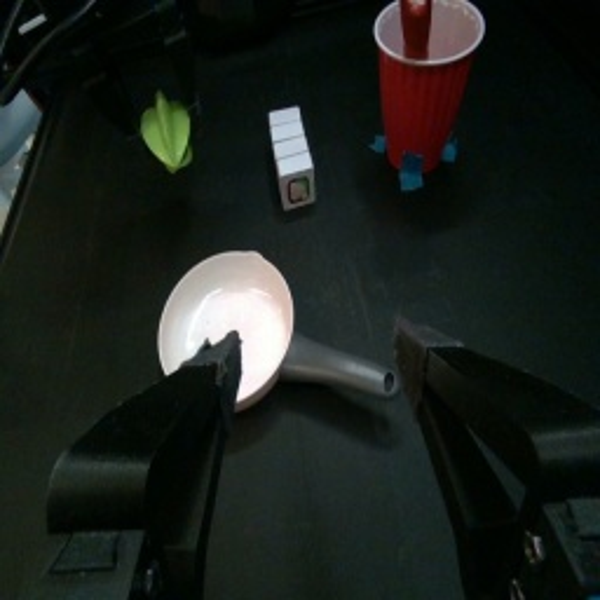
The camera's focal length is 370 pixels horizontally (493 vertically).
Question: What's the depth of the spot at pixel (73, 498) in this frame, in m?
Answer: ~0.07 metres

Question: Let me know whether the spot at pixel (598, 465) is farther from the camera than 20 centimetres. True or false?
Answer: false

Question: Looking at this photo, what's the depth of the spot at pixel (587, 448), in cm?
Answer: ~7 centimetres

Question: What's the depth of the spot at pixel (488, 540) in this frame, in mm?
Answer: ~99 millimetres

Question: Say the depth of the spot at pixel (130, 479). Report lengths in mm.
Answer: ~70 millimetres

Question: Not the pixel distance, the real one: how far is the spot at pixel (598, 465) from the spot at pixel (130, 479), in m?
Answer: ~0.09 metres

